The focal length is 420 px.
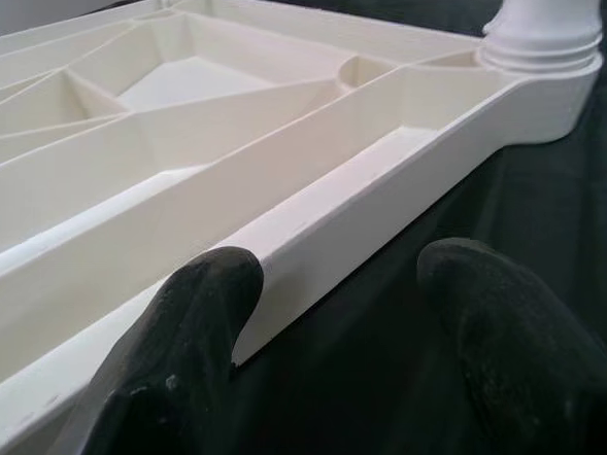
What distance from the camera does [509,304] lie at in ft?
0.22

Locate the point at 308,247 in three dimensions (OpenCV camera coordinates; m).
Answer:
(0.002, 0.006, 0.123)

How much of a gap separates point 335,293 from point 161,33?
28.8 centimetres

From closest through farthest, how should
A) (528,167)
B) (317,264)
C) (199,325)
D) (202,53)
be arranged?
1. (199,325)
2. (317,264)
3. (528,167)
4. (202,53)

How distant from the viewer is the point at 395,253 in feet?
0.54

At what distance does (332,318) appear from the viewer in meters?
0.14

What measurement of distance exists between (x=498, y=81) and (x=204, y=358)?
0.623 ft

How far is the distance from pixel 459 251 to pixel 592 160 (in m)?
0.16

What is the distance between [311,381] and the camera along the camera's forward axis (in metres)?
0.13

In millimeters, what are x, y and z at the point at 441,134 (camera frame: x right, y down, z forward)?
(51, -35, 153)

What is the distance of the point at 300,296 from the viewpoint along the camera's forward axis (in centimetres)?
13.5

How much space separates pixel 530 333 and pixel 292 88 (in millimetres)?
178

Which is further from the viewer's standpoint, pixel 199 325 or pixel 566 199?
pixel 566 199

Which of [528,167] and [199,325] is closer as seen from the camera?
[199,325]

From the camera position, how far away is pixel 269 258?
11.2 cm

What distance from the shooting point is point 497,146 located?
20.2cm

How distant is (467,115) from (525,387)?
0.421 feet

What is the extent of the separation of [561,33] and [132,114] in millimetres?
196

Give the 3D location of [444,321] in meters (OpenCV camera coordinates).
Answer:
(0.031, 0.020, 0.090)

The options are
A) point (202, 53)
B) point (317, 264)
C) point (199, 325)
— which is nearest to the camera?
point (199, 325)

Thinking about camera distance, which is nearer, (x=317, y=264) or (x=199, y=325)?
(x=199, y=325)

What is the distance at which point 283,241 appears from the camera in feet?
0.38

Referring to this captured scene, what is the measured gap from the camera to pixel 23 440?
0.08 m
